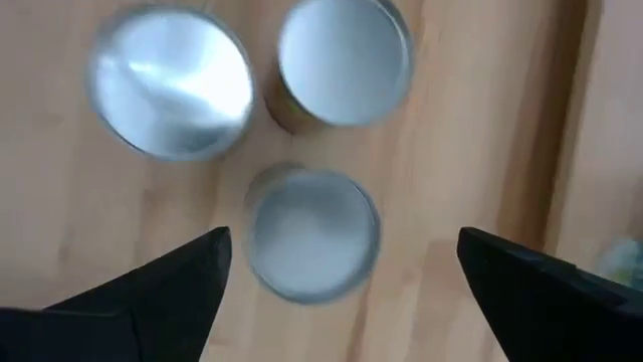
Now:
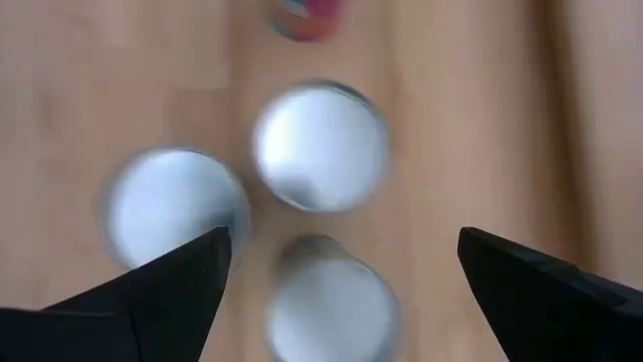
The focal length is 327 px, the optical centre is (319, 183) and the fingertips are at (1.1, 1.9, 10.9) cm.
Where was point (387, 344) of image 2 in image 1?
[348, 280]
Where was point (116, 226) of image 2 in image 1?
[103, 87]
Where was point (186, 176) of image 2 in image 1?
[196, 50]
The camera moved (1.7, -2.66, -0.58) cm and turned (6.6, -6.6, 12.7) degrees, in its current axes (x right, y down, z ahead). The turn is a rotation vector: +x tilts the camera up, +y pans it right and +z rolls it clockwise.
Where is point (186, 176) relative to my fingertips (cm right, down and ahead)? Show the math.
Match in image 1: (196, 50)
Lens distortion: small
Without the rotation = (196, 50) rotated by (-6.6, 6.6, -12.7) degrees = (220, 120)
Disparity in y = 120 - 176 = -56 px
Pixels from centre = 120 - 183 = -63 px
Depth = (focal length * move down - pixels from centre * move ahead) / disparity = (327 * (-2.66) - (-63) * (-0.58)) / (-56) = (-869.82 - 36.54) / (-56) = -906.36 / (-56) = 16.2 cm
Right of the camera = (x - centre x) * depth / focal length = (186 - 319) * 16.2 / 327 = -6.6 cm
Down from the camera = (y - centre y) * depth / focal length = (176 - 183) * 16.2 / 327 = -0.3 cm
Offset = (right, down, depth) - fingertips = (-6.6, -0.3, 16.2) - (1.1, 1.9, 10.9) = (-7.7, -2.2, 5.3) cm
If I closed now, would that point be between the fingertips? no
